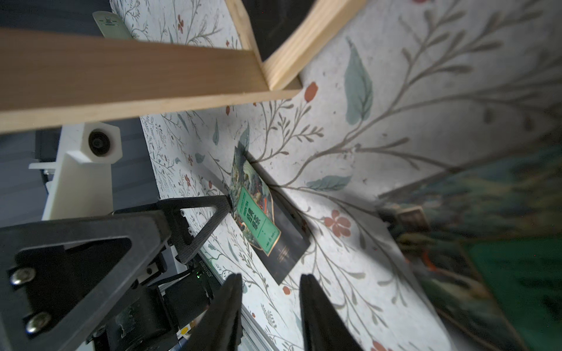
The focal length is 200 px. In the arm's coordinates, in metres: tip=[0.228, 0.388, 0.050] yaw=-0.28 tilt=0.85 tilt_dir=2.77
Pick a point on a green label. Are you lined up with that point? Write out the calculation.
Green label: pixel (264, 230)
Going straight down, the gripper lands at: (323, 243)
Offset right in the image: about -0.050 m
Offset up in the image: about -0.018 m (as if seen from straight overhead; perspective puts the point's pixel above the landing spot)
Image right, in the arm's axes = (cos(yaw), sin(yaw)) = (cos(-0.28), sin(-0.28)) = (0.961, -0.276)
Image up, in the arm's axes = (-sin(yaw), cos(yaw)) = (0.276, 0.961)
Move = offset right * image right + offset up * image up = -0.050 * (0.961, -0.276) + (-0.018) * (0.276, 0.961) = (-0.053, -0.003) m
New position = tip + move = (0.228, 0.388) + (-0.053, -0.003) = (0.175, 0.385) m
Length of the move = sqrt((-0.053)^2 + (-0.003)^2) = 0.053 m
Lined up (within 0.02 m)? 0.053 >= 0.02, so no
